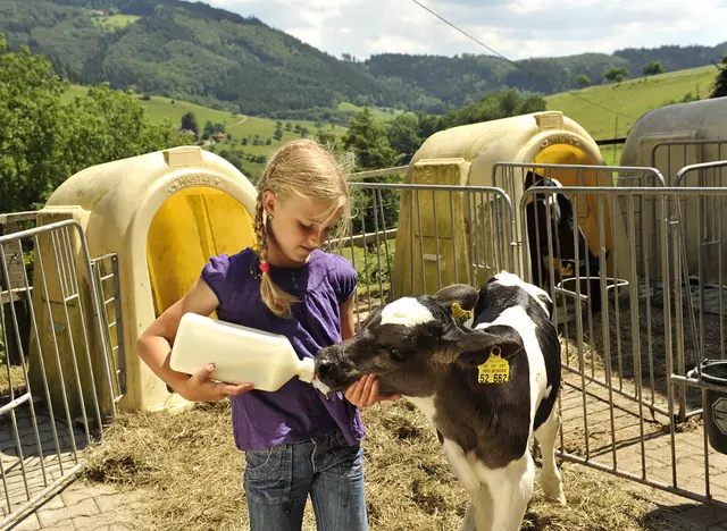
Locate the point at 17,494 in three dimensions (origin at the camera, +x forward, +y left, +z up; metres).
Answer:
(4.84, 2.32, -1.54)

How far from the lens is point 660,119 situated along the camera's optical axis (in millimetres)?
10305

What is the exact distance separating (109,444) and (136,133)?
1353 inches

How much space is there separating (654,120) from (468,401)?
875 cm

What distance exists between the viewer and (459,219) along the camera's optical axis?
306 inches

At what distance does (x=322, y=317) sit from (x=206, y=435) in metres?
3.40

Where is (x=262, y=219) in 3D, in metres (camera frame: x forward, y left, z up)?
(2.24, 0.31, 0.14)

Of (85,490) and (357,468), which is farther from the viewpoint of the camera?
(85,490)

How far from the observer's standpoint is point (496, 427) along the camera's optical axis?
120 inches

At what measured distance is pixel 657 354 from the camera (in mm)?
6879

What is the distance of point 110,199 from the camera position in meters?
5.91

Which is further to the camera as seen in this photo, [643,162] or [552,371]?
[643,162]

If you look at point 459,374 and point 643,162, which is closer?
point 459,374

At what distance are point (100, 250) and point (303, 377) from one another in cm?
422

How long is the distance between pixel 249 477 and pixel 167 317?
550 millimetres

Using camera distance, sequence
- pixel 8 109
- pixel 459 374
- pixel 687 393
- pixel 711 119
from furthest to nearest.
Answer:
1. pixel 8 109
2. pixel 711 119
3. pixel 687 393
4. pixel 459 374

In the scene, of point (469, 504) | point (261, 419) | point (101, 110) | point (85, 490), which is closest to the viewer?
point (261, 419)

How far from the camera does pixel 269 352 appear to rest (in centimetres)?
207

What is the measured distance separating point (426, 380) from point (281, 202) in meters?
0.99

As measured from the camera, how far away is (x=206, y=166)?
6496mm

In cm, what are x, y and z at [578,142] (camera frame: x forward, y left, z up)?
(842, -252, 144)

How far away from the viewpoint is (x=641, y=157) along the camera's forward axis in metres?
10.4

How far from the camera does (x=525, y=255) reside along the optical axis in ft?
15.6
